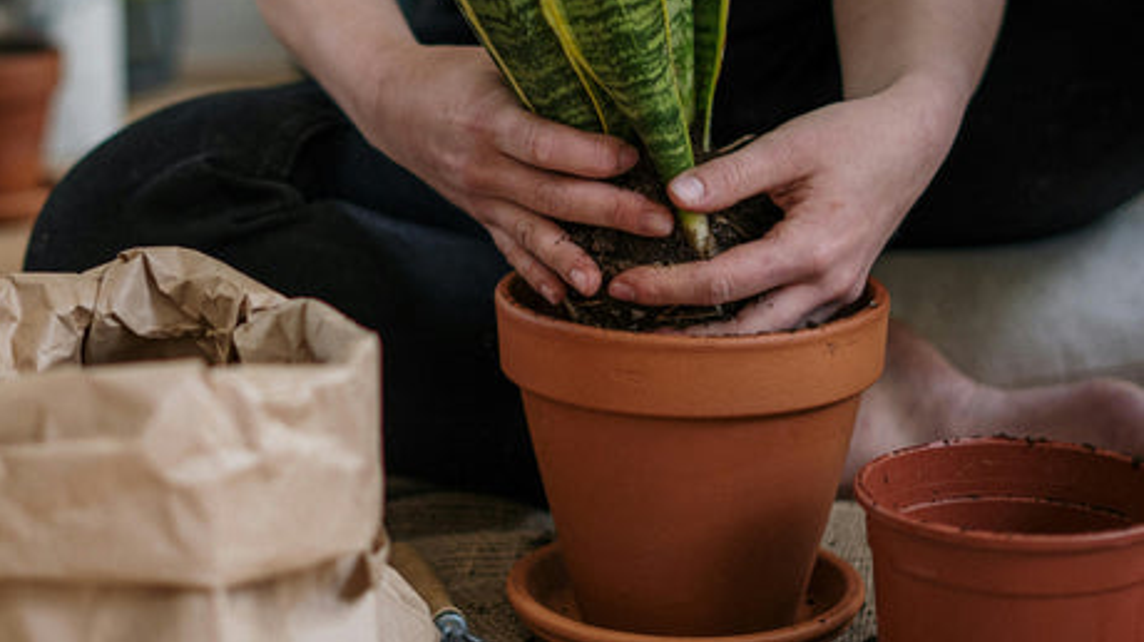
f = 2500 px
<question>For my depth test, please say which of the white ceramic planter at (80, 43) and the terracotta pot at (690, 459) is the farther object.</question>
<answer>The white ceramic planter is further.</answer>
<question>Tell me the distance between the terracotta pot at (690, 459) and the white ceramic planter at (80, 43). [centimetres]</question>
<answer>162.6 centimetres or so.</answer>
